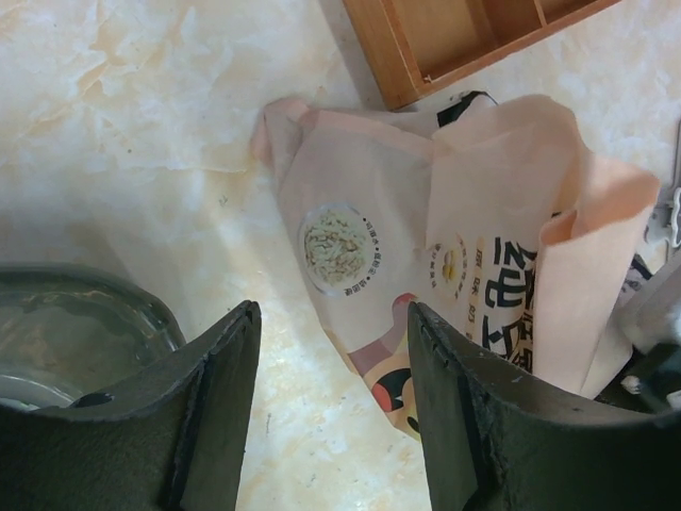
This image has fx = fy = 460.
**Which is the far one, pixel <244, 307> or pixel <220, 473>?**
pixel <244, 307>

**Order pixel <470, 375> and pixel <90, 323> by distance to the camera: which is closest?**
pixel <470, 375>

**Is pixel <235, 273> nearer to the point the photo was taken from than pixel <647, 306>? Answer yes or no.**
No

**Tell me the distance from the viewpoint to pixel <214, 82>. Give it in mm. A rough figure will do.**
271

